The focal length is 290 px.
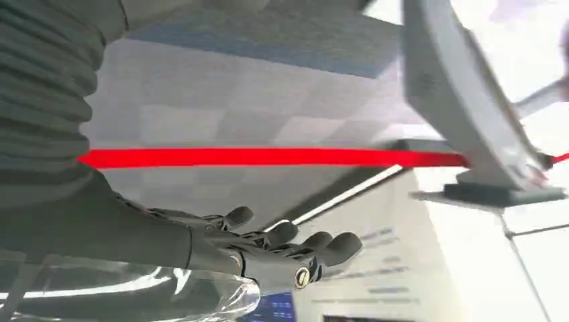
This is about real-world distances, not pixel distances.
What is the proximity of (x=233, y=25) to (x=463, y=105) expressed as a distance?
3.419 feet

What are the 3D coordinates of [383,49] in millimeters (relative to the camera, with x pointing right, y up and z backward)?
(587, 679, -1721)

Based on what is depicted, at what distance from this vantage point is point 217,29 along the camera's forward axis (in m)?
1.372

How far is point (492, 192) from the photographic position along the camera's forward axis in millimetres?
854

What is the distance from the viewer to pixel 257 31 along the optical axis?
1.421 meters

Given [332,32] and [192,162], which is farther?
[332,32]

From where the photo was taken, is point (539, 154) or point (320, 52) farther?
point (320, 52)

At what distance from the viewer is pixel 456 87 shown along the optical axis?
101.3 centimetres

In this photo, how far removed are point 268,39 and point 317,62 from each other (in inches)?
14.40

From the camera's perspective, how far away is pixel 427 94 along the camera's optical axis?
1.113m

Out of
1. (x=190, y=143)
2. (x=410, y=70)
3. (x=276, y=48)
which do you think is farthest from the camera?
(x=190, y=143)

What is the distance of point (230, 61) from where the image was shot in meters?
1.587

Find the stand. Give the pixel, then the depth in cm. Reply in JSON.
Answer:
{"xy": [463, 113], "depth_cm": 98.8}

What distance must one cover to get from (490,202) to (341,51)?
1.174 metres

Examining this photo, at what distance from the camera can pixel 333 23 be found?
1467 millimetres

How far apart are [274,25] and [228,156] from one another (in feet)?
3.176

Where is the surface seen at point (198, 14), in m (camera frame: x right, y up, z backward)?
(-0.382, 0.661, -1.281)

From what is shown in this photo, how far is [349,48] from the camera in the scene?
165.5 centimetres
